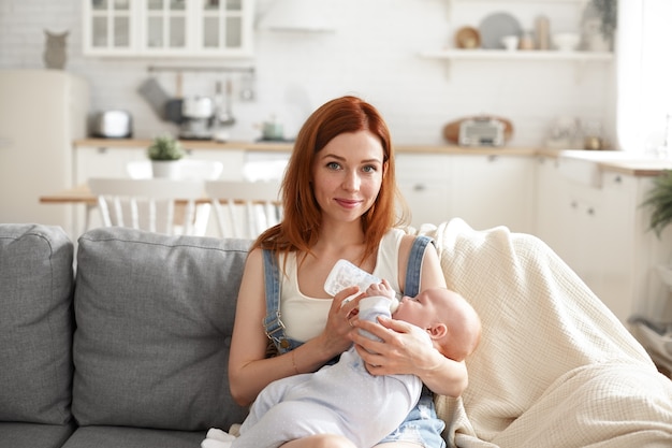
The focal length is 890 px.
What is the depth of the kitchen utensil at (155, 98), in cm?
682.4
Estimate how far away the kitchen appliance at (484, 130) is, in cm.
637.5
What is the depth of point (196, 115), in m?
6.55
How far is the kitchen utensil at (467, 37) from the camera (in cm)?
661.3
